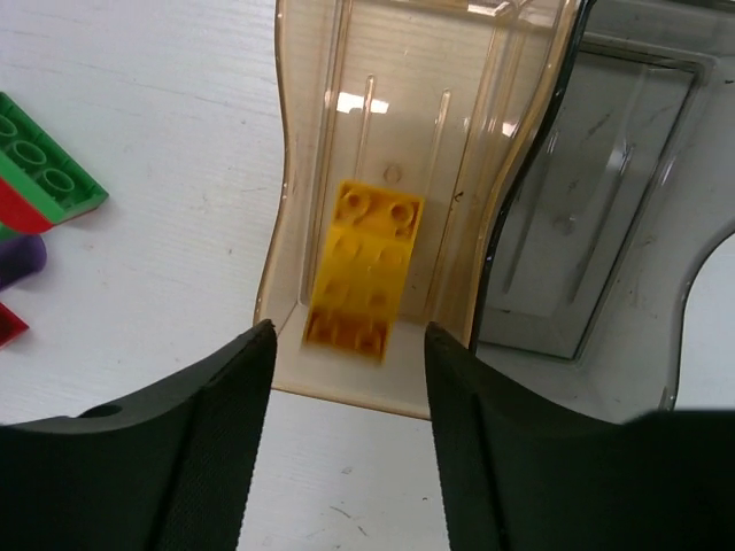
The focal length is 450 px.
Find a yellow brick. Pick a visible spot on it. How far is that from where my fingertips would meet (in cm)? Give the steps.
Where the fingertips would meet: at (348, 332), depth: about 14.9 cm
Yellow brick: at (371, 235), depth: about 17.6 cm
Forward = object depth - fingertip depth = 17.6 - 14.9 = 2.7 cm
Right of the fingertips: about 0.8 cm
Down from the fingertips: about -3.5 cm
Straight-line distance = sqrt(forward^2 + right^2 + down^2) = sqrt(2.7^2 + 0.8^2 + (-3.5)^2) = 4.5 cm
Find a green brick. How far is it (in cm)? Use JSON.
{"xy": [37, 167], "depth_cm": 20.1}
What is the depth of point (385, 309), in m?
0.175
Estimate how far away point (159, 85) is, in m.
0.199
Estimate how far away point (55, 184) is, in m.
0.208
